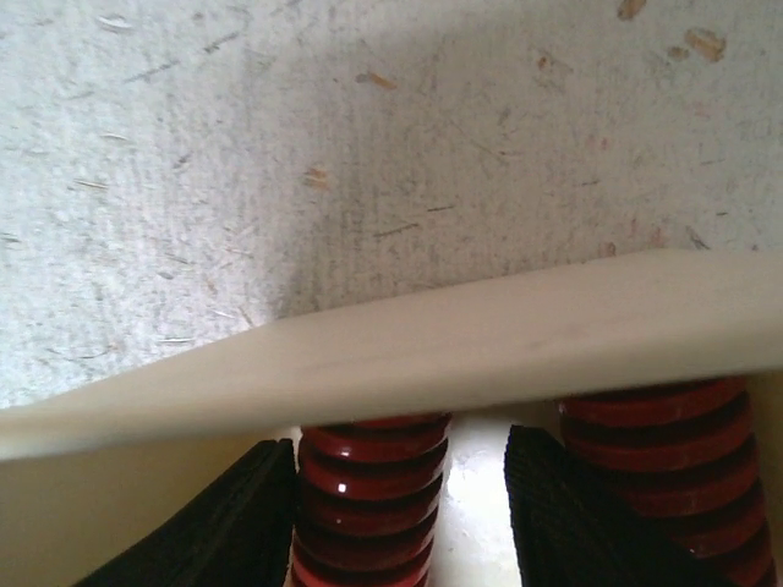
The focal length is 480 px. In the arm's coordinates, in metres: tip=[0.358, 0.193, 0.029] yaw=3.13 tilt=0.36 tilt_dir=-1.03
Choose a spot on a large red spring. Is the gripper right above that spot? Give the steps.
Large red spring: at (371, 476)
Where the gripper would land: (392, 455)
Error right in the image ≈ -0.001 m
Error up in the image ≈ 0.002 m
Image right, in the arm's axes = (cos(yaw), sin(yaw)) = (cos(3.13), sin(3.13)) = (-1.000, 0.012)
Image up, in the arm's axes = (-sin(yaw), cos(yaw)) = (-0.012, -1.000)
Move = error right × image right + error up × image up = -0.001 × (-1.000, 0.012) + 0.002 × (-0.012, -1.000) = (0.001, -0.002) m
New position = tip + move = (0.358, 0.193) + (0.001, -0.002) = (0.359, 0.191) m
Distance to move = √(0.001² + (-0.002)²) = 0.002 m
Lined up (within 0.02 m)? 0.002 < 0.02, so yes
